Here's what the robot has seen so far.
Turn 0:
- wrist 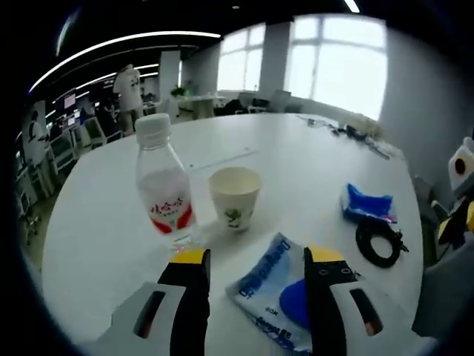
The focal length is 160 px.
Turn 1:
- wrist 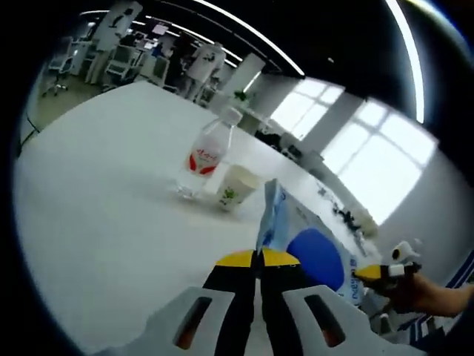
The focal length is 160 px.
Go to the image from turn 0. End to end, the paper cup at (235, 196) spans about 9 cm.
